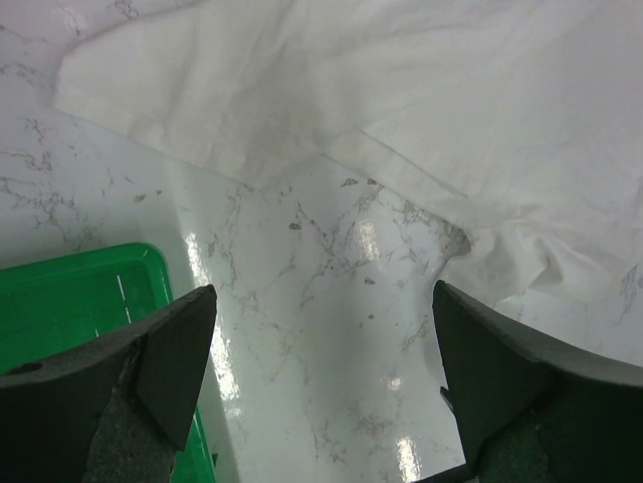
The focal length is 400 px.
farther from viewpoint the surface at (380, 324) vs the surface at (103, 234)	surface at (380, 324)
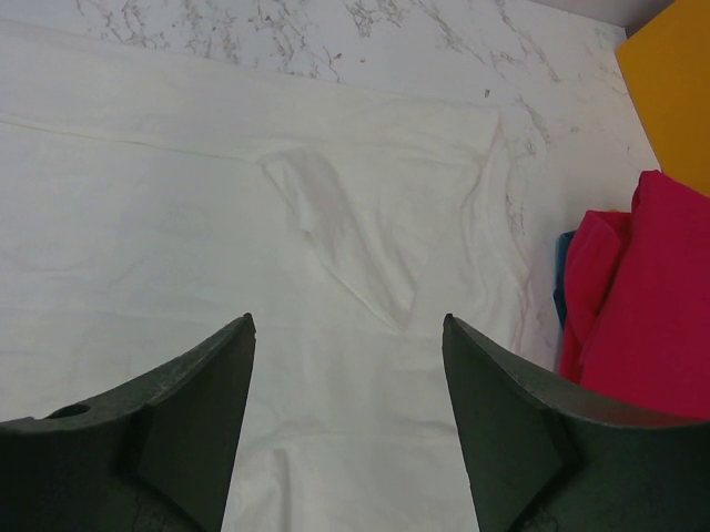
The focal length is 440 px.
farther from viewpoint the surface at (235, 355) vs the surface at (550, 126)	surface at (550, 126)
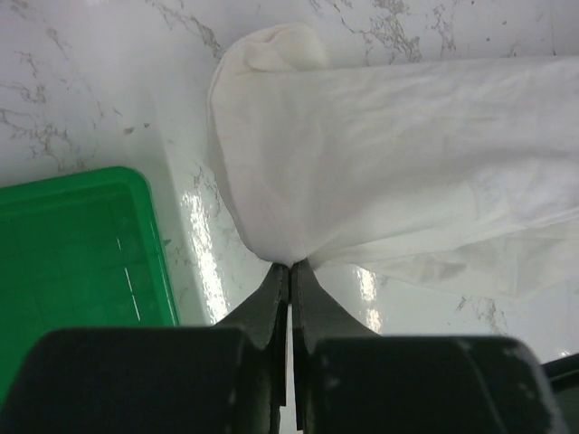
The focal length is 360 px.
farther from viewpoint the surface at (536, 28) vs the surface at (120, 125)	surface at (536, 28)
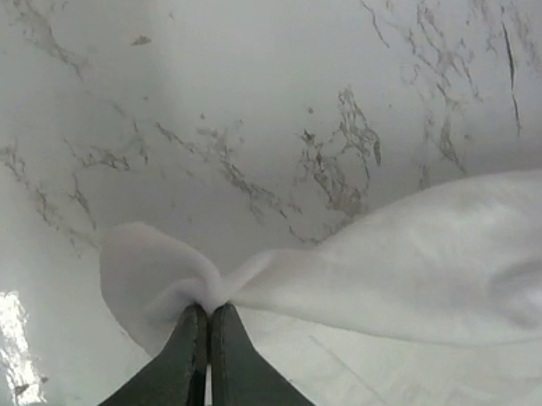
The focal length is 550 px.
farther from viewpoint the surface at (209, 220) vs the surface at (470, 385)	surface at (470, 385)
